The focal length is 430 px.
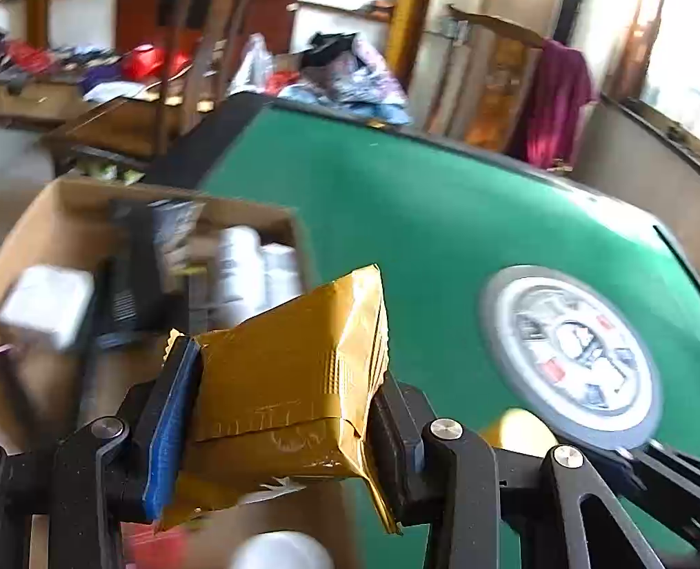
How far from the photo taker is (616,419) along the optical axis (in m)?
0.303

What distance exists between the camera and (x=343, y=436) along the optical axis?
0.074m

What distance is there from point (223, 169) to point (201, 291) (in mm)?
254

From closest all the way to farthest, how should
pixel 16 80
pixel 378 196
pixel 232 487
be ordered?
1. pixel 232 487
2. pixel 378 196
3. pixel 16 80

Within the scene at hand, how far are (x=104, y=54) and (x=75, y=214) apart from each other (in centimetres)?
237.1

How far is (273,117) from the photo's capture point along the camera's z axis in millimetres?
599

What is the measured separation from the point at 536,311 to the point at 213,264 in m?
0.298

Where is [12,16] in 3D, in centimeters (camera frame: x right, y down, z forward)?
(-203.9, -167.5, 161.3)

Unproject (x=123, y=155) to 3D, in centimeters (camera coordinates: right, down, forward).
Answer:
(-57.0, -32.7, 93.7)

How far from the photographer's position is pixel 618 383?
337 millimetres

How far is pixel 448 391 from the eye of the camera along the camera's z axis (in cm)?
29.1

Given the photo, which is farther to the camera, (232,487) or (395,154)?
(395,154)

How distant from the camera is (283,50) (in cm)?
198.4

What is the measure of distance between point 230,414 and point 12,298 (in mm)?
199

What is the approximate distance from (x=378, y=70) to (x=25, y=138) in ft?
6.297

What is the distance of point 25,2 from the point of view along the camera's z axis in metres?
1.577

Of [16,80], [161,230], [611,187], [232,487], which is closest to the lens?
[232,487]

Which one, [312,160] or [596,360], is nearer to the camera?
[596,360]

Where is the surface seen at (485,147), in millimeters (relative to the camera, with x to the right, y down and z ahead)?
(454, -432, 1291)

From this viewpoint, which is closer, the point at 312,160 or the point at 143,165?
the point at 312,160

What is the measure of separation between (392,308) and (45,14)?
2.810 metres

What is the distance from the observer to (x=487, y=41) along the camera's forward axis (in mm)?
1246

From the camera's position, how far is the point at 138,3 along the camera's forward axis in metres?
1.778
